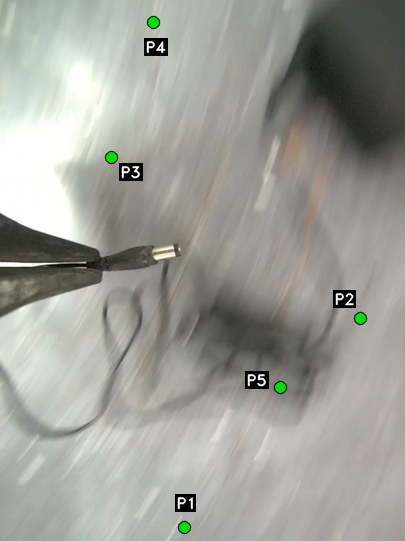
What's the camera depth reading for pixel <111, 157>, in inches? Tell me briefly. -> About 4 inches from the camera.
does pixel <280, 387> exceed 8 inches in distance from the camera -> No.
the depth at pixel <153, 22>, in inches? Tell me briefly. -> Roughly 3 inches.
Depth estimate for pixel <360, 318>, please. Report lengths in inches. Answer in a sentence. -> The depth is 4 inches.
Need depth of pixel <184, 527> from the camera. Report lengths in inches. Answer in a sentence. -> The depth is 6 inches.
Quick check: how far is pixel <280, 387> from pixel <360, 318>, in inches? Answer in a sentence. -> I'd say 2 inches.
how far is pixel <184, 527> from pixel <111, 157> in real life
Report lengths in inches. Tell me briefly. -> About 9 inches, straight-line.
